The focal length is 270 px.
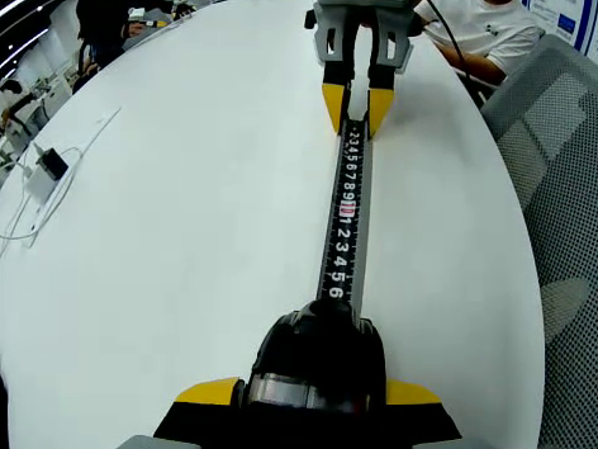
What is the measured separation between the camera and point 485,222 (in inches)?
7.05

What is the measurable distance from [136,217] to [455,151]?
12.41 inches

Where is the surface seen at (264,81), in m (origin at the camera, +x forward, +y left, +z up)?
(0.338, 0.051, 0.201)

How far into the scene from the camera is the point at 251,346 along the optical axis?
0.152m

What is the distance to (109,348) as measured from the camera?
0.513 feet

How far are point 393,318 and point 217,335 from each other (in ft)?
0.370

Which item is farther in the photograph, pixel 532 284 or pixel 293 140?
pixel 293 140

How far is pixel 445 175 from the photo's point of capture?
0.686 ft

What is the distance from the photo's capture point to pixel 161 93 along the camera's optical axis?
0.391 meters

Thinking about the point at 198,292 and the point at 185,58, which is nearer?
the point at 198,292

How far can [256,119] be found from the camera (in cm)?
28.1

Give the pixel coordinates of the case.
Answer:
(317, 405)

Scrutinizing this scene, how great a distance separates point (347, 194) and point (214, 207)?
109 millimetres

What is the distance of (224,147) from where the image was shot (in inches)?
10.26

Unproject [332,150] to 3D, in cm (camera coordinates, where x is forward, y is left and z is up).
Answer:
(23.7, -3.0, 6.8)

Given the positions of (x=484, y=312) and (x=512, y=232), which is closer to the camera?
(x=484, y=312)

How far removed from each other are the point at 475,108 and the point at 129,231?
1.365 ft

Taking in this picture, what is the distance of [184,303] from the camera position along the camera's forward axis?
6.76 inches
